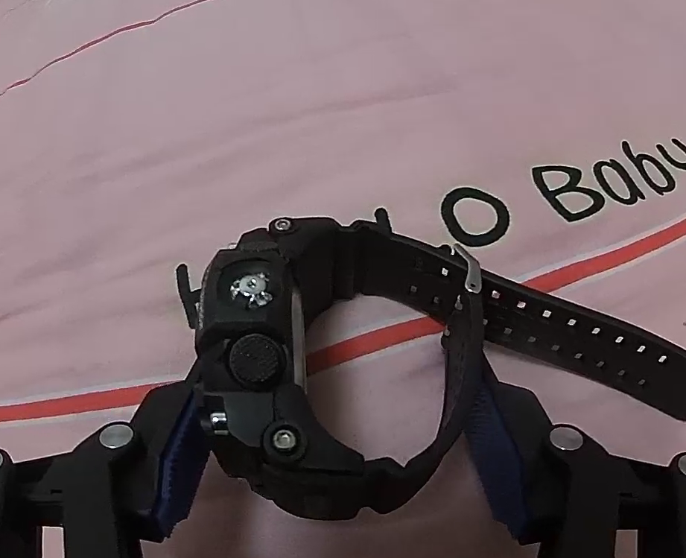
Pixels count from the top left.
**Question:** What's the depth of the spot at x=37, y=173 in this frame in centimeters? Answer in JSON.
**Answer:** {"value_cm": 17.8}

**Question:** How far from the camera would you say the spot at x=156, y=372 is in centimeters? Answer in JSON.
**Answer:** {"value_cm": 12.1}

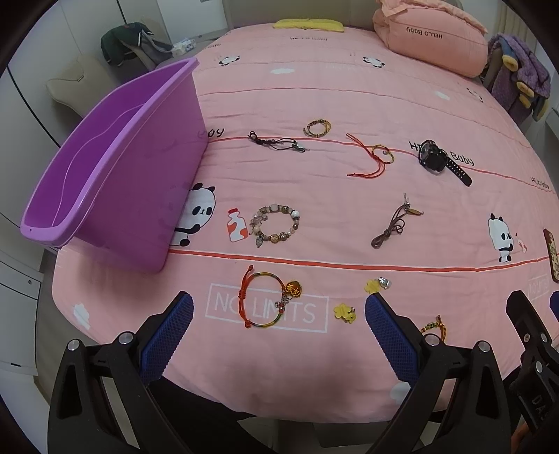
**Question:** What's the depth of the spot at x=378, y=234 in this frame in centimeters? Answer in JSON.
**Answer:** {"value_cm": 27.9}

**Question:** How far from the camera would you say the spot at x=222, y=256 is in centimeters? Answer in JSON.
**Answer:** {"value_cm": 28.8}

